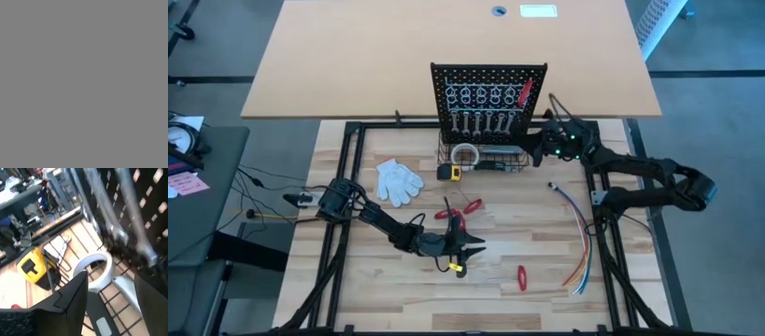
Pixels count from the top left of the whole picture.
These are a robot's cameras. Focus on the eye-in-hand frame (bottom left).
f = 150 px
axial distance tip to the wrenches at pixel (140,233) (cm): 9.1
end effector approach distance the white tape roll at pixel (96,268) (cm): 24.7
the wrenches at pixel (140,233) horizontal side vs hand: right
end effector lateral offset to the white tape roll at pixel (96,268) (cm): left: 1.6
